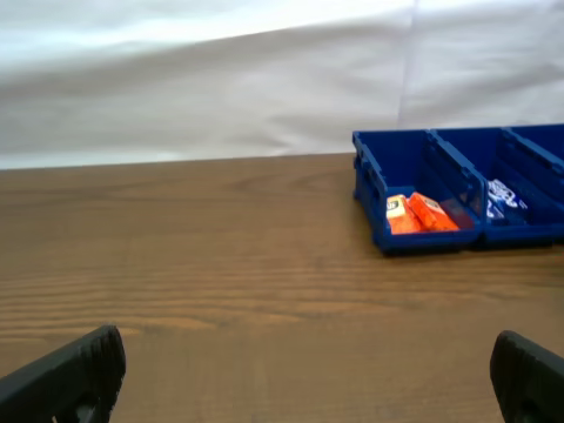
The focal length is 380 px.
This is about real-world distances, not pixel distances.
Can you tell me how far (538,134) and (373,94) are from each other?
22.5 cm

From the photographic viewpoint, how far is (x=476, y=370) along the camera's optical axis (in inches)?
10.74

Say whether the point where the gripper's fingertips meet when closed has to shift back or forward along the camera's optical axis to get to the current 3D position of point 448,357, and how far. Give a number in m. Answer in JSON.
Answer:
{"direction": "forward", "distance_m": 0.188}

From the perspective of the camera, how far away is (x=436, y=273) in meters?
0.367

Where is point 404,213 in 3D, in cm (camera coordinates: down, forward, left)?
(0.2, 38.9, -12.8)

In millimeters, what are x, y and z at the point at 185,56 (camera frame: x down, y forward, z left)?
(-212, 527, 132)

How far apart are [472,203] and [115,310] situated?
0.346 metres

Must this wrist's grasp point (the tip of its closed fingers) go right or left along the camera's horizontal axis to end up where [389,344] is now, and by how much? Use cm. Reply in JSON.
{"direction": "right", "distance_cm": 8.1}

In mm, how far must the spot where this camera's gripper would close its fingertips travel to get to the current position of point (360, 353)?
217

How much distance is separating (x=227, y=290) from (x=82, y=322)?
12.4 centimetres

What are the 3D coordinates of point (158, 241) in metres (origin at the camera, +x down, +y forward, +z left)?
(0.033, 0.432, 0.138)

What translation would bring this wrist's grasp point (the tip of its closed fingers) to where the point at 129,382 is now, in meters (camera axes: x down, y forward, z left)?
(0.088, 0.184, 0.115)

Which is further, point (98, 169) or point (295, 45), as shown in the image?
point (98, 169)

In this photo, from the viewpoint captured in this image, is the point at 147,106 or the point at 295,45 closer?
the point at 295,45

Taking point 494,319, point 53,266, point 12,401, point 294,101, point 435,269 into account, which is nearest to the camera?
point 12,401

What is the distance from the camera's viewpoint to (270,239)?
0.427 metres

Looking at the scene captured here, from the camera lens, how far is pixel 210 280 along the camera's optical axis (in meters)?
0.373

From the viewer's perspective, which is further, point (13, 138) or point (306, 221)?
point (13, 138)

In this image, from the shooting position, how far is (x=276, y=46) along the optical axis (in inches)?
20.45

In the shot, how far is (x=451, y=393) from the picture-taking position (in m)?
0.259

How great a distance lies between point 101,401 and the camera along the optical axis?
3.66 inches

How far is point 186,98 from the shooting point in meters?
0.556

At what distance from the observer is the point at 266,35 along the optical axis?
51.2 centimetres

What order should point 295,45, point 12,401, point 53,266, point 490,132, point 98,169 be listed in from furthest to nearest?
1. point 98,169
2. point 295,45
3. point 490,132
4. point 53,266
5. point 12,401

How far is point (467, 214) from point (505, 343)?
312 millimetres

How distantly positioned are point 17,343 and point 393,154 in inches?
16.84

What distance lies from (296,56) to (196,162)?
223 mm
